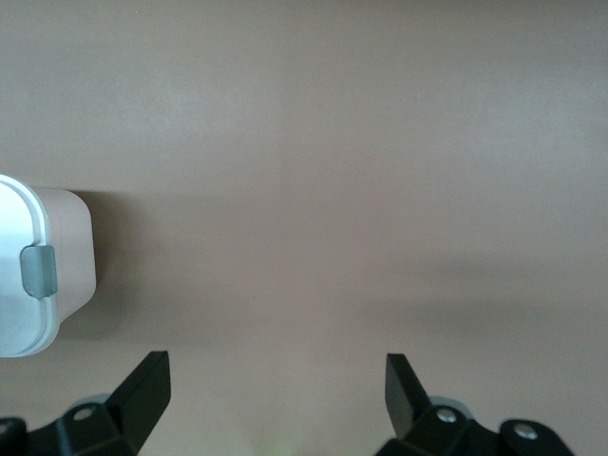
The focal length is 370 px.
range to the spot at pixel <173, 397> (inches): 25.5
the spot at pixel <344, 166> depth estimate (inches): 22.5
depth at the spot at pixel <562, 145> (inches): 21.9
camera depth of the spot at pixel <536, 437> (inches): 3.7
depth of the spot at pixel <588, 357> (inches): 24.1
the spot at pixel <397, 104> distance from viewpoint (inches): 21.8
the spot at pixel <475, 138> depth value (inches): 22.0
